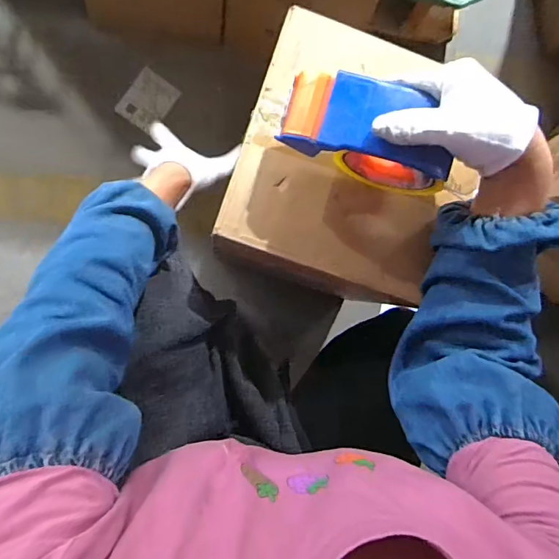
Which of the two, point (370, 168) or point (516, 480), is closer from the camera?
point (516, 480)

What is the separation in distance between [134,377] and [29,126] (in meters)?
0.571

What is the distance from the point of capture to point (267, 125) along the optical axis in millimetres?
422

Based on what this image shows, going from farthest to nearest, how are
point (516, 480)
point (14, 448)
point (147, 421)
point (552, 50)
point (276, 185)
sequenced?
point (552, 50) → point (147, 421) → point (276, 185) → point (516, 480) → point (14, 448)

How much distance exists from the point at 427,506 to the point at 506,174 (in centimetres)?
25.0

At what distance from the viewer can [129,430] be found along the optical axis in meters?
0.292

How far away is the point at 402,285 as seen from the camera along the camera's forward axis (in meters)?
0.432

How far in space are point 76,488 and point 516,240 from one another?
0.343 m

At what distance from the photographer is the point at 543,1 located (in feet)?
2.944

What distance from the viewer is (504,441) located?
13.16 inches

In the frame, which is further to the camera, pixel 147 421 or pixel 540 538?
pixel 147 421

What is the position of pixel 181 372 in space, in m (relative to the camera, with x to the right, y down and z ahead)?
(-0.109, 0.104, 0.506)

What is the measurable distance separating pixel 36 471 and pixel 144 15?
75.9 centimetres

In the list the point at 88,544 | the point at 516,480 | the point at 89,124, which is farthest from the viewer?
the point at 89,124

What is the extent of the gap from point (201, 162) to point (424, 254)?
0.276 metres

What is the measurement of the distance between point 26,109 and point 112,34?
0.201 m

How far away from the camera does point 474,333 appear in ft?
1.335

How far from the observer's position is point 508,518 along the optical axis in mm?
285

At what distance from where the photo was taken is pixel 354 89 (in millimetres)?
345

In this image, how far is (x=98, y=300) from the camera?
1.140ft

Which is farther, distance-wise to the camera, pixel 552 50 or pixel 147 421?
pixel 552 50

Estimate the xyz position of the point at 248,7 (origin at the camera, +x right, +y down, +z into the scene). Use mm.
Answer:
(-51, -448, 729)

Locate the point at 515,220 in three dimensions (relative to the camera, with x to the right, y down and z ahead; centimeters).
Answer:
(18.6, -4.7, 35.7)
